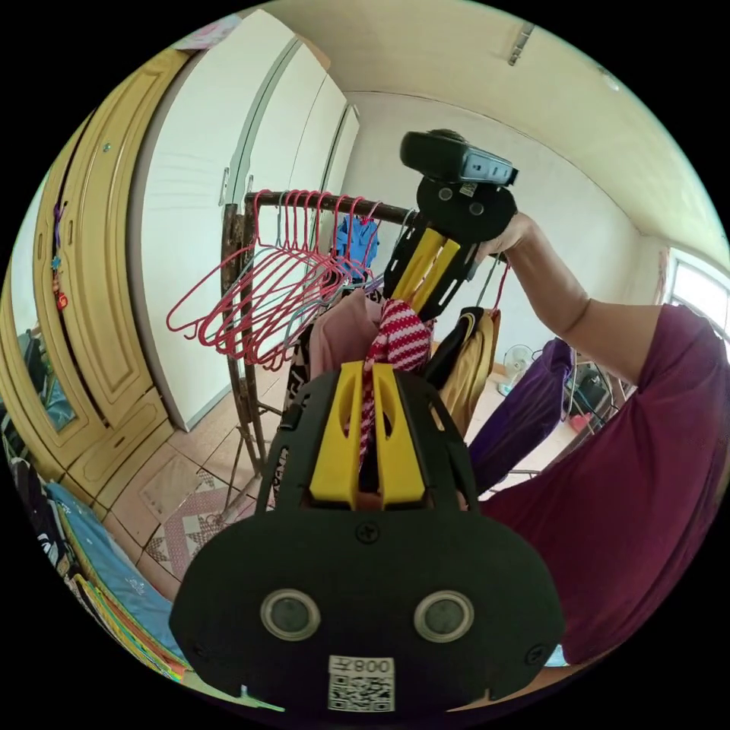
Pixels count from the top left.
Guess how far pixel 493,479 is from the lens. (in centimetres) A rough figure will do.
60 centimetres from the camera.

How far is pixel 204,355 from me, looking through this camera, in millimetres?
Maybe 1625 millimetres.

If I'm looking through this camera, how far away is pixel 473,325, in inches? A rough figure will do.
Close to 18 inches.

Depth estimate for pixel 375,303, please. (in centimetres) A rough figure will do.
I'd say 47 centimetres.

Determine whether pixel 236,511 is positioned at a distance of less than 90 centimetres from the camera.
No

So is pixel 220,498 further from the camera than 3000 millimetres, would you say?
No

